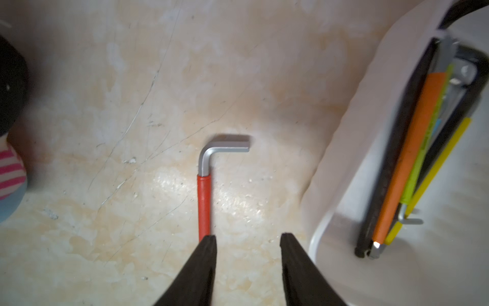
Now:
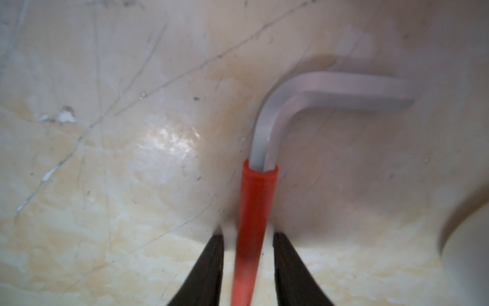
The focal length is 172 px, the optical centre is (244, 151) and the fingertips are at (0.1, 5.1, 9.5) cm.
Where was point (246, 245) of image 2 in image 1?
[201, 218]
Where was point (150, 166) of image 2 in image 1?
[162, 178]
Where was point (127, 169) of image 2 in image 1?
[152, 181]
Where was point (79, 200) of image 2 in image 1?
[129, 197]
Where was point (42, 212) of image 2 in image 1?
[111, 205]
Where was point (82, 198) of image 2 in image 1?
[131, 196]
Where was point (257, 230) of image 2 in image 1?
[205, 207]
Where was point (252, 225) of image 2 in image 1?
[202, 202]
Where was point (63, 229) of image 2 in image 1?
[118, 214]
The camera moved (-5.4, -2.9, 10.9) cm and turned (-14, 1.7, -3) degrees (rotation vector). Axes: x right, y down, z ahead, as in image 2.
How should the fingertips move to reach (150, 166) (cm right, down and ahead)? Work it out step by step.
In image 1: (162, 178)
Lens distortion: small, but non-square pixels can throw off triangulation
Depth ≈ 7.7 cm
Right of the camera = (x − centre x) × depth ÷ focal length = (150 − 244) × 7.7 ÷ 172 = -4.2 cm
Down from the camera = (y − centre y) × depth ÷ focal length = (166 − 151) × 7.7 ÷ 172 = 0.7 cm
Offset = (right, down, depth) − fingertips = (-4.2, 0.7, 7.7) − (0.1, 5.1, 9.5) = (-4.3, -4.4, -1.8) cm
Would closing now pinch that exact spot? no
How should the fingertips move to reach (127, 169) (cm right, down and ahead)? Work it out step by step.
In image 1: (152, 181)
Lens distortion: small, but non-square pixels can throw off triangulation
Depth ≈ 7.8 cm
Right of the camera = (x − centre x) × depth ÷ focal length = (127 − 244) × 7.8 ÷ 172 = -5.3 cm
Down from the camera = (y − centre y) × depth ÷ focal length = (169 − 151) × 7.8 ÷ 172 = 0.8 cm
Offset = (right, down, depth) − fingertips = (-5.3, 0.8, 7.8) − (0.1, 5.1, 9.5) = (-5.4, -4.3, -1.7) cm
Would closing now pinch that exact spot? no
